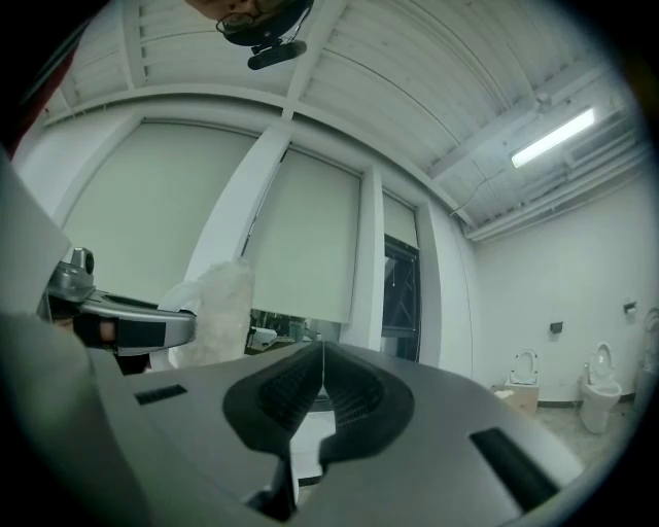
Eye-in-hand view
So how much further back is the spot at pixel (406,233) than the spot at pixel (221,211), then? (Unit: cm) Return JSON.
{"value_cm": 86.4}
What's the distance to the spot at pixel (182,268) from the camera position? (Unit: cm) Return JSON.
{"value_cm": 70.2}
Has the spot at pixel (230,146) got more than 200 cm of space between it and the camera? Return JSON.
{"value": false}
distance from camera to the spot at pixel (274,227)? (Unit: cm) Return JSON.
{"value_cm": 98.8}
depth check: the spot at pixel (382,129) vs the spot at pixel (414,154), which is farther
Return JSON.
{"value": "spot at pixel (414,154)"}
